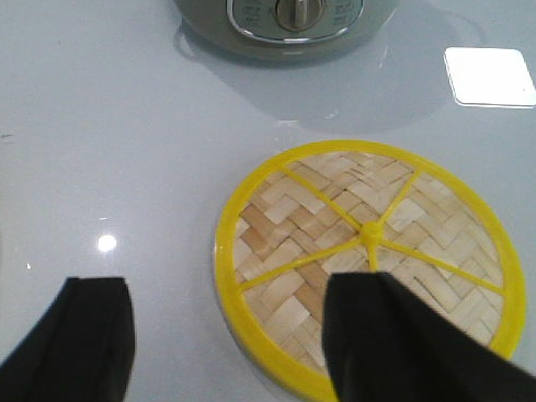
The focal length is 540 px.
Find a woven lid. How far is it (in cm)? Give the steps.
Position in the image: (329, 208)
Opposite edges: (224, 308), (498, 221)
Apparent size = sqrt((498 - 224)^2 + (308 - 221)^2) = 287 px
Real size: about 21.9 cm
Distance = focal length * real size / apparent size = 540 * 21.9 / 287 = 41.2 cm
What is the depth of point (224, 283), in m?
0.388
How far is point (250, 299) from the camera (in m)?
0.376
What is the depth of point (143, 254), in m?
0.425
